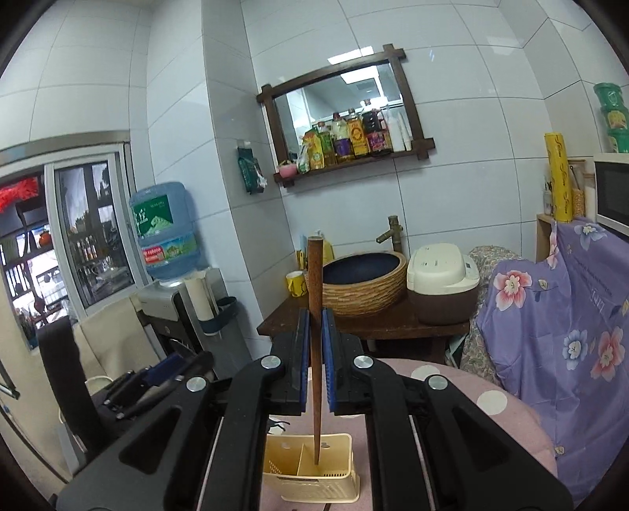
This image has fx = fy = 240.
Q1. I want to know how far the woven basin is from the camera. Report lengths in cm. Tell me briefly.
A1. That's 76.7 cm.

